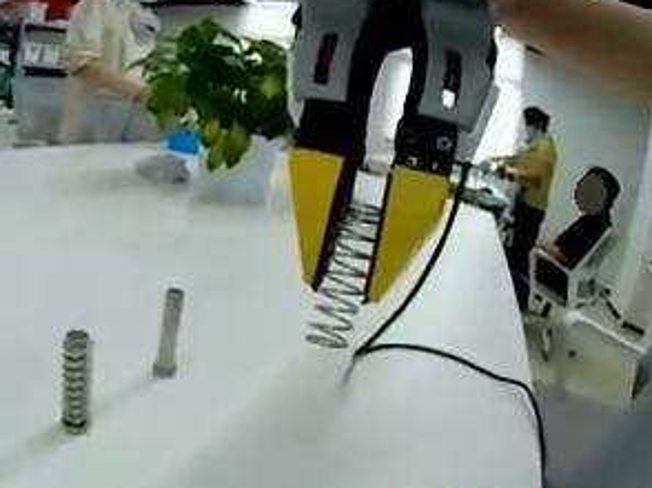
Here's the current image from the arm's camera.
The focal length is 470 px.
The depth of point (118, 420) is 224 millimeters.
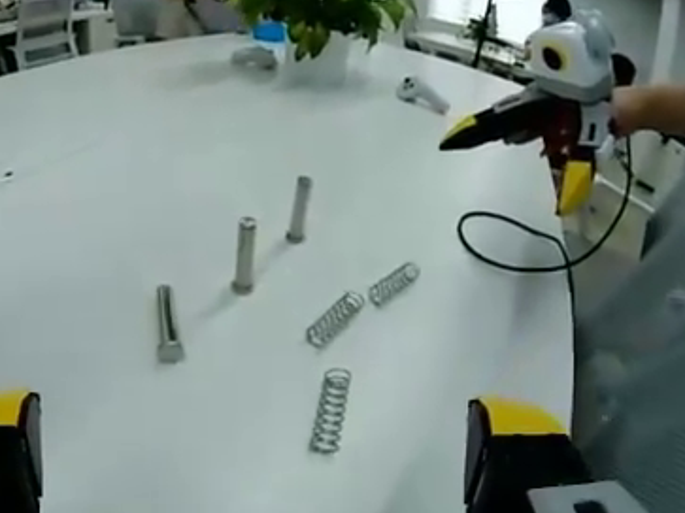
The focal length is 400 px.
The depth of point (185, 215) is 337 millimeters.
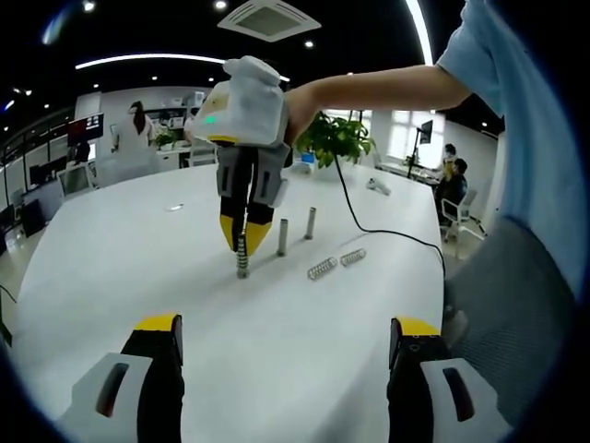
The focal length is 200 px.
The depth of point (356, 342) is 167 millimeters.
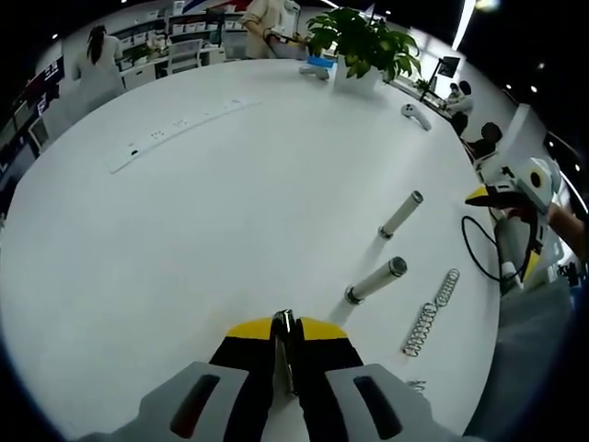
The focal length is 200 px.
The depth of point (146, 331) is 97 millimeters.
